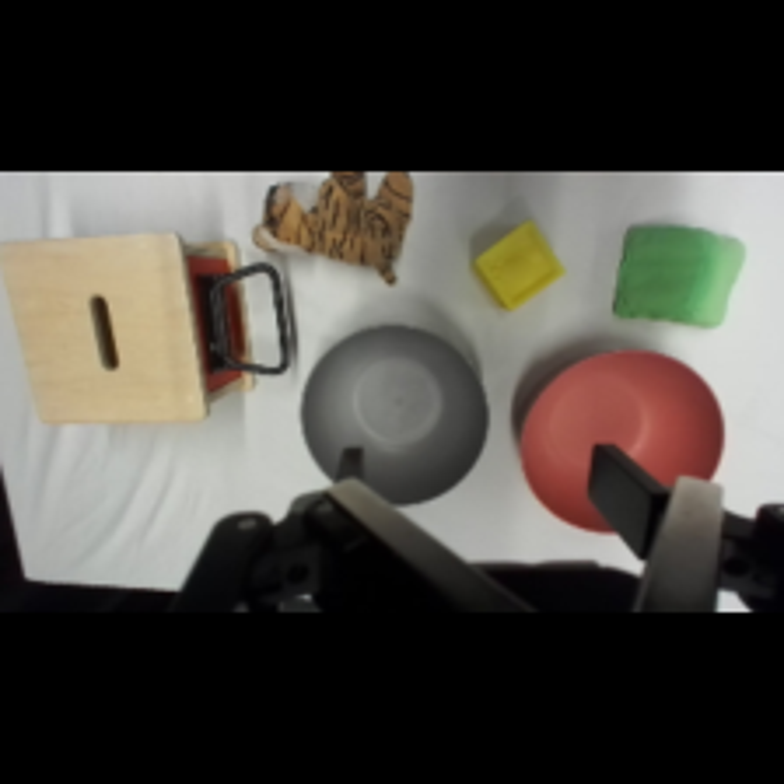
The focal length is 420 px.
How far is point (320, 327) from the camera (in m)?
0.43
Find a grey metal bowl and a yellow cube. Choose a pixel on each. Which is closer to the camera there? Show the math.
Grey metal bowl: at (414, 411), depth ≈ 44.5 cm
Yellow cube: at (519, 264), depth ≈ 35.9 cm
Depths: 35.9 < 44.5
Answer: yellow cube
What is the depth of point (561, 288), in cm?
40.5
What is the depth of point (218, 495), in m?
0.49
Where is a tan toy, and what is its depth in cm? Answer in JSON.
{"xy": [337, 222], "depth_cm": 34.3}
